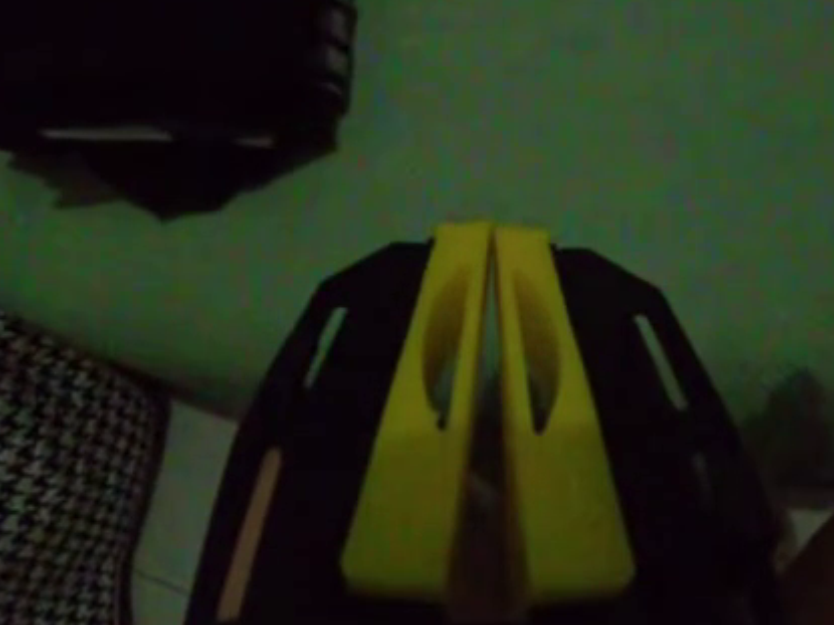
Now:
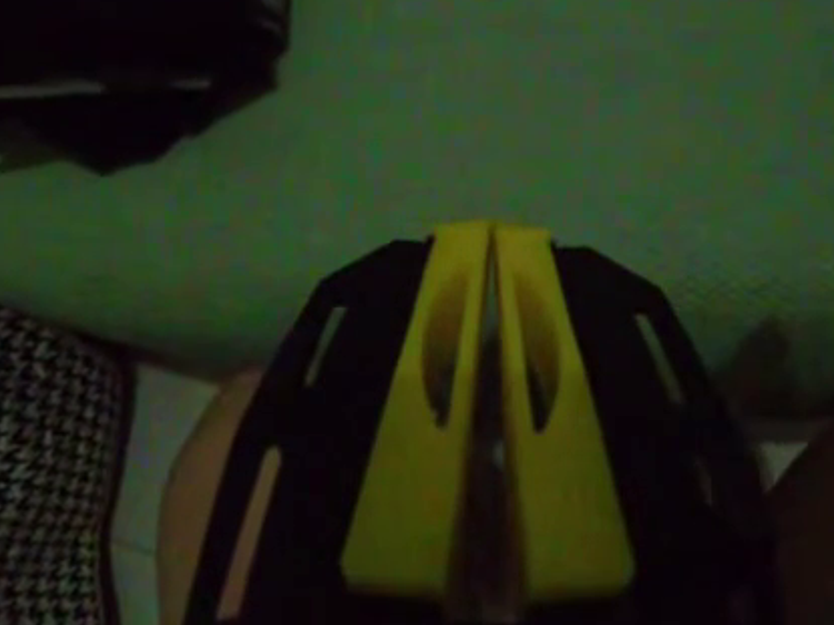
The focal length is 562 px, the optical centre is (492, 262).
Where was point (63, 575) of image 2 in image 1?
[83, 600]
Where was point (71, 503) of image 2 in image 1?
[96, 530]
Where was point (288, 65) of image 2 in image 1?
[348, 127]
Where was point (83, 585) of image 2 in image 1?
[101, 612]
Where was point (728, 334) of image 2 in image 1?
[757, 393]
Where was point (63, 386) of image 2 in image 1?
[99, 416]
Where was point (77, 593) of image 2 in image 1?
[95, 619]
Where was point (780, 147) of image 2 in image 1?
[818, 224]
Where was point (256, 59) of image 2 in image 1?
[319, 120]
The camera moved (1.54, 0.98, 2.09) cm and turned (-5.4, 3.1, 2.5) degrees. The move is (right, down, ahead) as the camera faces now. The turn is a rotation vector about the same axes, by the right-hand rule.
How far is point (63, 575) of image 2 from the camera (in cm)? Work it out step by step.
Match in image 1: (83, 600)
Lens distortion: too large to triangulate
Depth by eye ≈ 74.8 cm
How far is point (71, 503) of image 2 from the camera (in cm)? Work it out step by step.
Match in image 1: (96, 530)
Lens distortion: too large to triangulate
Depth by eye ≈ 79.5 cm
